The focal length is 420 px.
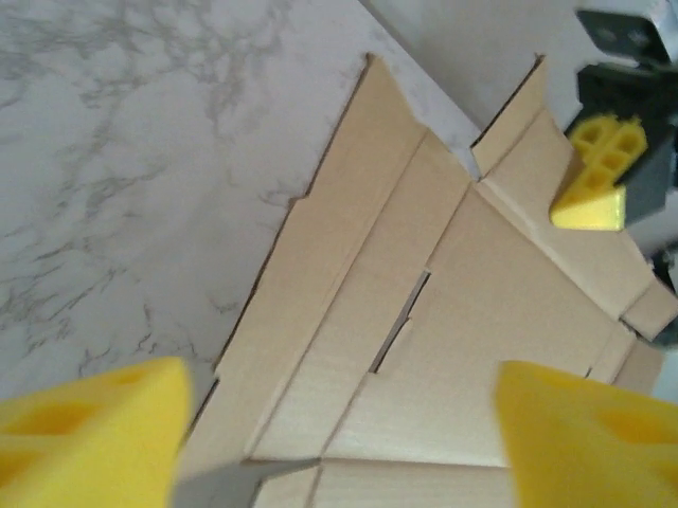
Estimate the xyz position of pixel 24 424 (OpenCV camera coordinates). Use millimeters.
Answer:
(-50, 28, 65)

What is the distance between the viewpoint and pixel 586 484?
0.198 ft

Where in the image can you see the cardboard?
(424, 349)

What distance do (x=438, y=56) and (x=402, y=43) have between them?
72mm

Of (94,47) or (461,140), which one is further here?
(461,140)

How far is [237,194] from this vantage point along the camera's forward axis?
0.323 m

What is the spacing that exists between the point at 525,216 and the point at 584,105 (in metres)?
0.082

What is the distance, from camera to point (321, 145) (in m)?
0.408

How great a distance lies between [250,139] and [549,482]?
1.094 ft

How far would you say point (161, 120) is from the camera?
0.306 metres

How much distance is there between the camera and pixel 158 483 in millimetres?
81

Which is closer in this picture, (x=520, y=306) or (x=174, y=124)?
(x=520, y=306)

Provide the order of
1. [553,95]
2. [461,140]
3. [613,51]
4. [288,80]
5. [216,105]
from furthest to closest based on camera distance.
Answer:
[553,95] → [461,140] → [288,80] → [216,105] → [613,51]

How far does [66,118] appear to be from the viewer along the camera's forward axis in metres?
0.262

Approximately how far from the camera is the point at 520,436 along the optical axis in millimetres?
83

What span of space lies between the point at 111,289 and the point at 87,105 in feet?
0.426

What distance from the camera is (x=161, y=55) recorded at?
0.329 meters

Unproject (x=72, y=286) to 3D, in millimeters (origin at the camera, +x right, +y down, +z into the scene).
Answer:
(-147, 19, 228)
